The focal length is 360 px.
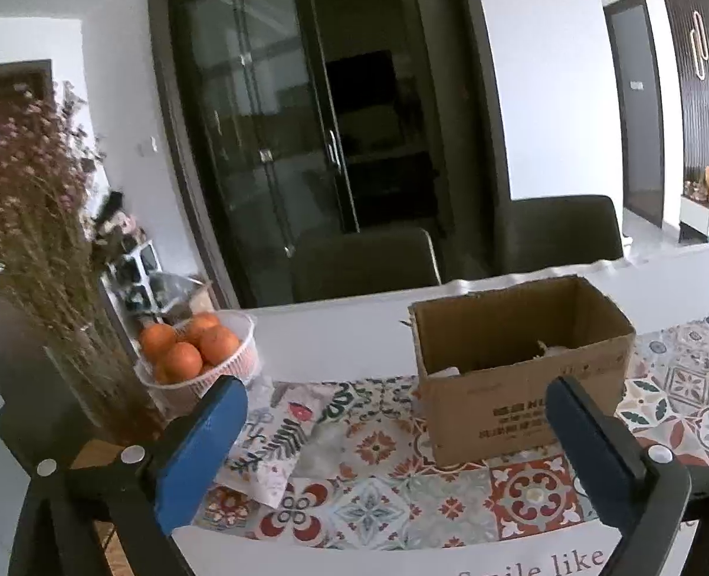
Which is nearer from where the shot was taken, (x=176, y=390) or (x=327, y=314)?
(x=176, y=390)

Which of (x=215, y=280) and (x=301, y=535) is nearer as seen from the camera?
(x=301, y=535)

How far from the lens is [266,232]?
1853mm

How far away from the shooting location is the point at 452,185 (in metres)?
1.704

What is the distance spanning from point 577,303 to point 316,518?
16.96 inches

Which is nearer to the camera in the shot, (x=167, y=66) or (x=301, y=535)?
(x=301, y=535)

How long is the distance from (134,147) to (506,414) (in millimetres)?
2061

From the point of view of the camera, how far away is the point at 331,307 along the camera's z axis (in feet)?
2.733

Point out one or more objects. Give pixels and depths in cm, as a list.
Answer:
- patterned runner (394,500): 36.4 cm
- box (524,376): 31.2 cm

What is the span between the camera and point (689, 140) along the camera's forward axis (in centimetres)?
166.9

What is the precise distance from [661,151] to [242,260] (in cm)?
328.4

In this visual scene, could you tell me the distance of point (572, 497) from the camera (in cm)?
29.2

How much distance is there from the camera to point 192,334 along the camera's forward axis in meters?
0.605

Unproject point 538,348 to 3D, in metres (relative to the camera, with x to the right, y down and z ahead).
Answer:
(0.259, 0.089, 0.464)

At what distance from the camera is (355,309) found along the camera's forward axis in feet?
2.604

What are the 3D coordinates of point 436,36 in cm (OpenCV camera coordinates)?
(35.5, -118.0, 137.7)

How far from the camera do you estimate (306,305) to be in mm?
871

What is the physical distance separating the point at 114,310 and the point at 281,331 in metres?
1.608
